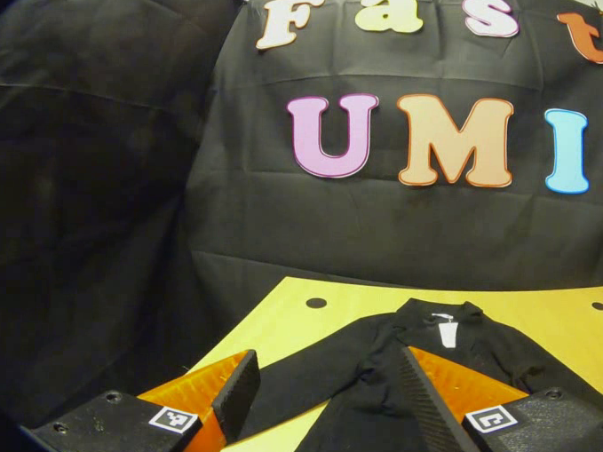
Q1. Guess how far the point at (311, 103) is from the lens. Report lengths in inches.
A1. 32.2 inches

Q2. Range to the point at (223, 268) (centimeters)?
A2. 101.4 centimeters

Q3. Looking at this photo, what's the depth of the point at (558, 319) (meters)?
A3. 0.429 meters

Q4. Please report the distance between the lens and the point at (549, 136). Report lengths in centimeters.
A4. 52.4 centimeters

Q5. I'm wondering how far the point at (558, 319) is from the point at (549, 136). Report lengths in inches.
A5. 22.7 inches

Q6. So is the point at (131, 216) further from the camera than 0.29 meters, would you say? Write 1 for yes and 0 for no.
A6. 1

